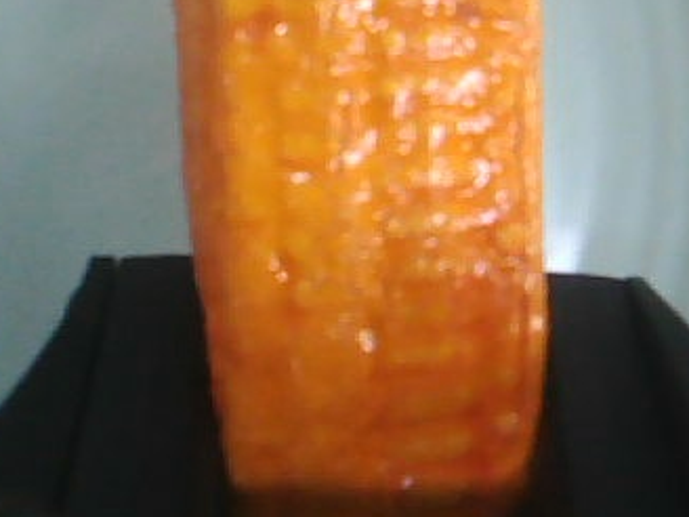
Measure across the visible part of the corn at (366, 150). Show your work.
Physical span ≈ 3.1 cm
Opposite edges: (186, 160), (543, 141)
Span in the image = √((543 − 186)² + (160 − 141)²) = 358 px
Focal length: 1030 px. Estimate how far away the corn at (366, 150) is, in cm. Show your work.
Depth = focal length × physical span / span in the image = 1030 × 3.1 / 358 = 8.9 cm
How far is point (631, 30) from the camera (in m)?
0.16
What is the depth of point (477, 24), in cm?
8.6
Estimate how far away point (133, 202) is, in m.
0.15
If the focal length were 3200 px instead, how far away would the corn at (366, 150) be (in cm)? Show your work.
Depth = focal length × physical span / span in the image = 3200 × 3.1 / 358 = 27.7 cm
